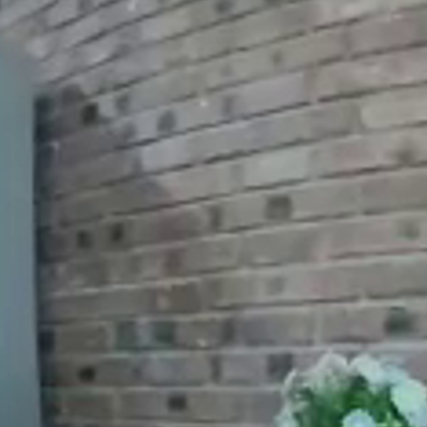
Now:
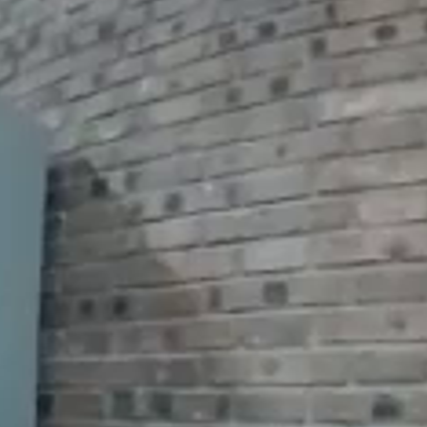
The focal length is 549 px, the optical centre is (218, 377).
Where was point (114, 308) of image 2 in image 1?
[112, 236]
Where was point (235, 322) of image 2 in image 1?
[237, 242]
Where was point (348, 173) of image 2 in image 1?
[349, 76]
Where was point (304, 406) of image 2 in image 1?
[313, 325]
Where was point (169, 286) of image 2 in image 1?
[167, 208]
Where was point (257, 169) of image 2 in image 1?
[253, 80]
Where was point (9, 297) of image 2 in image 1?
[1, 232]
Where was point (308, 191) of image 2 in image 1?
[308, 98]
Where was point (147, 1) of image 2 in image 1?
out of view
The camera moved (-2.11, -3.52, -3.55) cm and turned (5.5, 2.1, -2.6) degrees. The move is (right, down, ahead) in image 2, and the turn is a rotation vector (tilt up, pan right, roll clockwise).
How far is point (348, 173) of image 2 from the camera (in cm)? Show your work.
Match in image 1: (349, 76)
Lens distortion: too large to triangulate
Depth by eye ≈ 76.8 cm
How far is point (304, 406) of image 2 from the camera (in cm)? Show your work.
Match in image 1: (313, 325)
Lens distortion: small
With the camera's turn undone = (313, 325) rotated by (-5.5, -2.1, 2.6) degrees = (293, 382)
Parallax in y = 382 - 406 = -24 px
Pixels from centre = 382 - 377 = 5 px
Depth = (focal length * move down - pixels from centre * move ahead) / parallax = (549 * (-3.52) - 5 * (-3.55)) / (-24) = (-1932.48 - (-17.75)) / (-24) = -1914.73 / (-24) = 79.8 cm
